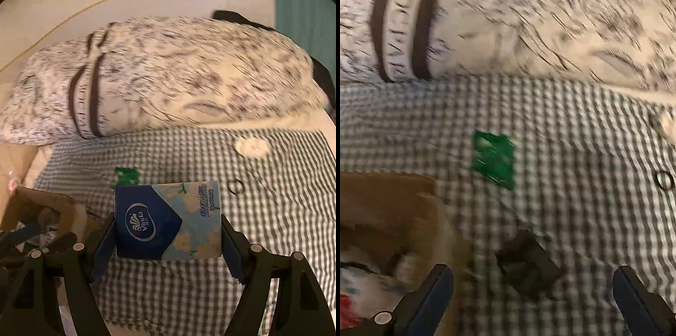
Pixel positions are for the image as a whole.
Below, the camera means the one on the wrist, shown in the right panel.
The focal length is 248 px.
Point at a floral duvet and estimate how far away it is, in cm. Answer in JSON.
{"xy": [541, 8], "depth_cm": 32.9}
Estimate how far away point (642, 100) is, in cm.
42.9
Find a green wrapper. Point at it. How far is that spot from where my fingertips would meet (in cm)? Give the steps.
Where the fingertips would meet: pixel (531, 267), depth ≈ 13.1 cm
Green wrapper: pixel (493, 161), depth ≈ 33.2 cm
Ahead = object depth − fingertip depth = 33.2 − 13.1 = 20.1 cm
Right of the fingertips ≈ -5.2 cm
Down from the fingertips ≈ -9.2 cm
Distance = √(ahead² + right² + down²) = √(20.1² + (-5.2)² + (-9.2)²) = 22.7 cm
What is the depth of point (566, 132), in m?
0.38
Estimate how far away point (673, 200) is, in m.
0.35
